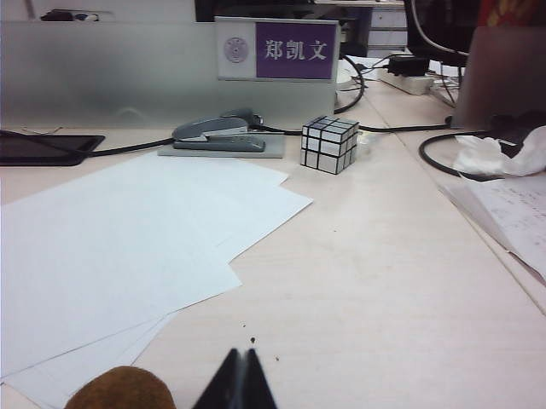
Q: Could you estimate how far point (99, 333) is from the camera?
A: 28.5 cm
Q: From this vantage point, how far off is point (508, 371)?
A: 26.2 cm
Q: Could you check if point (429, 178) is closer to the camera than 70 cm? Answer yes or no.
A: yes
Q: Is it the case that point (352, 15) lies farther from the camera than point (119, 107)? Answer yes or no.
A: yes
Q: Give me the depth of point (384, 360).
A: 26.9 cm
